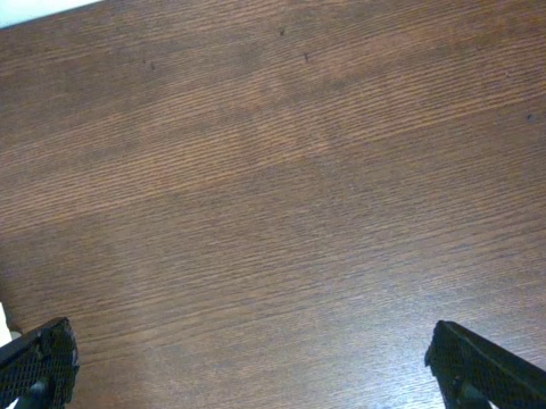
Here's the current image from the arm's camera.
Tell me the distance from the viewpoint to the point at 8,319.
[1] 0.257 metres
[2] 0.516 metres
Answer: 1
From where this photo was taken, how far away is the point at 41,131?
[1] 0.258 metres
[2] 0.499 metres
Answer: 1
So how far is the point at 41,131 from the point at 214,390?
[1] 0.118 metres
[2] 0.226 metres
[3] 0.430 metres
Answer: 2
Estimate the distance that separates the point at 424,330 and the point at 175,236.
[1] 0.134 metres
[2] 0.095 metres
[3] 0.266 metres
[4] 0.189 metres
Answer: 4
distance from camera to the point at 424,330?
[1] 0.130 metres
[2] 0.267 metres
Answer: 2
